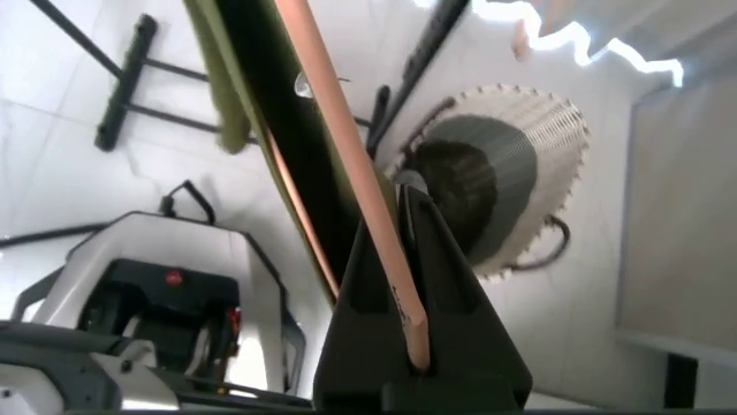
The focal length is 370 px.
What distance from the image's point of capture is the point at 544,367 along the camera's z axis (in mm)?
1150

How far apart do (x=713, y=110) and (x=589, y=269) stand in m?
0.58

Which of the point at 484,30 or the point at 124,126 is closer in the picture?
the point at 124,126

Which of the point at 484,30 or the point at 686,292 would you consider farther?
the point at 484,30

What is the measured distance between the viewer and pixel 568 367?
3.811ft

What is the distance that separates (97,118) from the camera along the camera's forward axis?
40.55 inches

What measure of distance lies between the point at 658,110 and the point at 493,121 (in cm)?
78.7

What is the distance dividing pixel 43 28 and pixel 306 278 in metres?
1.02

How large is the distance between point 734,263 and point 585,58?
0.78 m

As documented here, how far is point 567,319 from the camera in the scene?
117.6cm

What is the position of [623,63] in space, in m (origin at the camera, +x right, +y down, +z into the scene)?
(0.934, -0.520, 1.331)

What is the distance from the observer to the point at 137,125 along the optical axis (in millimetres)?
1046

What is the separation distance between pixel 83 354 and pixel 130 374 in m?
0.05

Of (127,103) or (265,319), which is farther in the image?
(127,103)

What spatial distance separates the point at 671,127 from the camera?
1182 mm

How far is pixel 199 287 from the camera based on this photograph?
79.5 cm

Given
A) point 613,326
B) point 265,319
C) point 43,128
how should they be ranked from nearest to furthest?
point 265,319
point 43,128
point 613,326

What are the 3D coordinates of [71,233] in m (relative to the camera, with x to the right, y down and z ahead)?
(-0.785, 0.069, 0.982)

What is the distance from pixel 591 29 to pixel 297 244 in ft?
4.02

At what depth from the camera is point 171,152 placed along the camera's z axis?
1.05 m

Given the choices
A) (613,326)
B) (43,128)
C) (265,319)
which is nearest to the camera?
(265,319)

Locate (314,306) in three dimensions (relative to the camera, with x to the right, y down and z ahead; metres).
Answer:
(-0.147, 0.284, 1.076)

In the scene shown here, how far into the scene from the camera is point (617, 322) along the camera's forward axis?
1.19m
